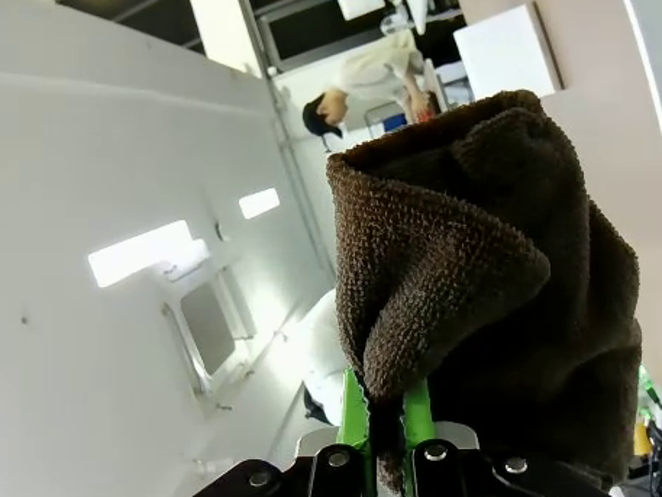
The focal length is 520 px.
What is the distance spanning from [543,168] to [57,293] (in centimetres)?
240.9

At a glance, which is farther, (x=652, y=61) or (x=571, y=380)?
(x=652, y=61)

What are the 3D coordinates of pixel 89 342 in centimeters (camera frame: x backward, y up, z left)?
(-225.3, -43.4, 112.1)

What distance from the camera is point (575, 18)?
0.42 meters

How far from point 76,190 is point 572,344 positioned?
2.73 metres

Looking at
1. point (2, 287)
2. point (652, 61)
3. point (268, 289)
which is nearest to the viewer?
point (652, 61)

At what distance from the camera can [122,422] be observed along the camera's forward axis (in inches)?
89.56

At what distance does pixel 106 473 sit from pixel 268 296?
8.105 feet

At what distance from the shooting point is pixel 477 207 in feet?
0.42

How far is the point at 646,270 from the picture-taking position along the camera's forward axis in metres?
0.45

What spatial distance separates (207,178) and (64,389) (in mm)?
2283

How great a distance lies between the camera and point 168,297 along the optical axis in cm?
300.6

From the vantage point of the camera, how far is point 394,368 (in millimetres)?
124

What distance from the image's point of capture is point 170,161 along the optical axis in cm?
350.2

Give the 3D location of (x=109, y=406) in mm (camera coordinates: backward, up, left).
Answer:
(-2230, -726, 1029)

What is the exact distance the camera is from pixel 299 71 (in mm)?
5602

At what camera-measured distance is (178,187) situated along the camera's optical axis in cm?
352.7

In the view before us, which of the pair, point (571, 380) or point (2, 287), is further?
point (2, 287)

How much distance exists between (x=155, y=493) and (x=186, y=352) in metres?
0.91

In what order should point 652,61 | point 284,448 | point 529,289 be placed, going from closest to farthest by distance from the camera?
1. point 529,289
2. point 652,61
3. point 284,448

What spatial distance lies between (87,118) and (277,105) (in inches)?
128.13

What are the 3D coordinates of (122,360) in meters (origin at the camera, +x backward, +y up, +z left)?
(-2.438, -0.548, 1.031)
